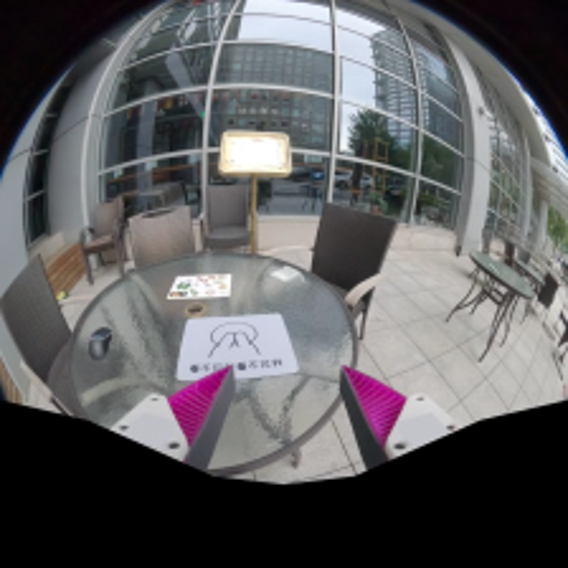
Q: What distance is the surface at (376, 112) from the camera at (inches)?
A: About 96 in.
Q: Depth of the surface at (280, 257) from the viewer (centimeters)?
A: About 287 cm.
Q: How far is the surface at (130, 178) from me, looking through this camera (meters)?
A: About 2.36 m.
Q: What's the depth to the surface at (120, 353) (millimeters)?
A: About 425 mm.
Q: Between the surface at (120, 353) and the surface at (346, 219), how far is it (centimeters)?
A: About 133 cm.
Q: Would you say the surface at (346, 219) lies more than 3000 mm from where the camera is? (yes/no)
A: No.
